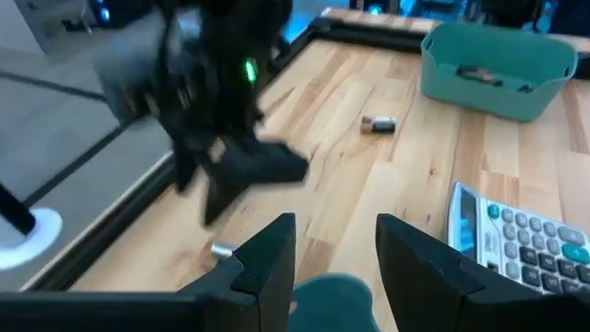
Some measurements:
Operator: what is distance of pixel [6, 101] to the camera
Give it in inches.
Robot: Around 89.1 in.
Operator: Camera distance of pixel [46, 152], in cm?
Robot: Around 185.4 cm.
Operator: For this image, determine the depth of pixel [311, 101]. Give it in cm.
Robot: Around 54.2 cm.
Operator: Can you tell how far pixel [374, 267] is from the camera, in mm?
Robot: Around 323 mm.
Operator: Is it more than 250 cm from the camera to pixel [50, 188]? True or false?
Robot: False.
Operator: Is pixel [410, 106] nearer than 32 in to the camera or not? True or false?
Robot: True.
